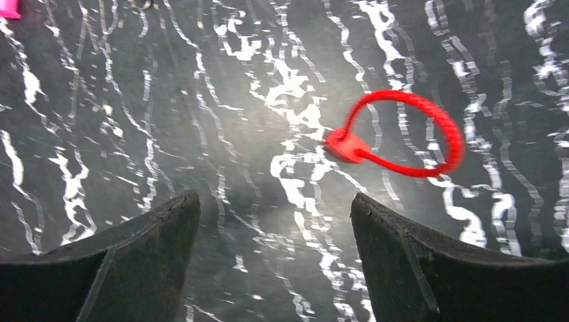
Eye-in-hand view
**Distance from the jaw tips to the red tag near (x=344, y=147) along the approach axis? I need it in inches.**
3.2 inches

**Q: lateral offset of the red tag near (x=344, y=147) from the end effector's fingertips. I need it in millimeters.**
56 millimeters to the right

